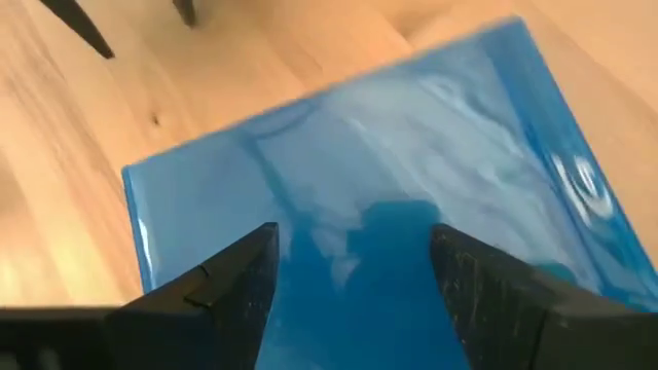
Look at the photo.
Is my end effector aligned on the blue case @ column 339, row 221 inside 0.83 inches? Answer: yep
